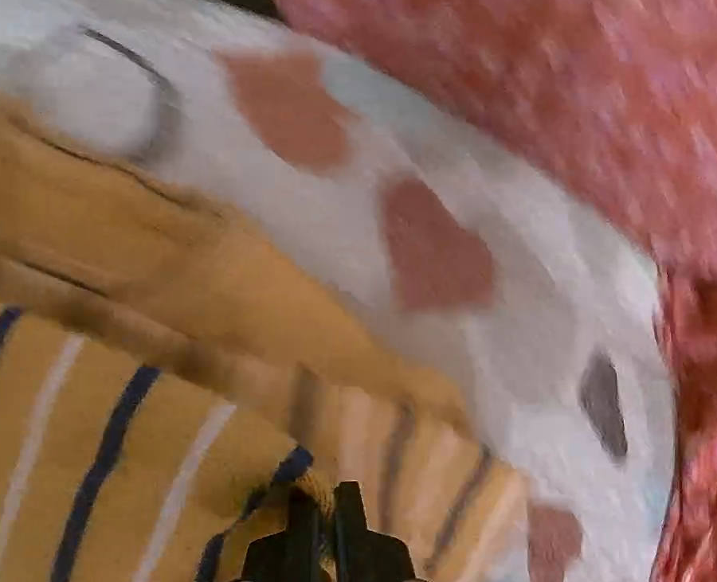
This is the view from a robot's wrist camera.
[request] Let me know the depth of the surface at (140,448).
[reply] Looks like 0.105 metres.
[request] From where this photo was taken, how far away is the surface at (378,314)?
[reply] The surface at (378,314) sits about 0.214 metres away.
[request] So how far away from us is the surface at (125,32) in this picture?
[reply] Somewhere near 0.217 metres.
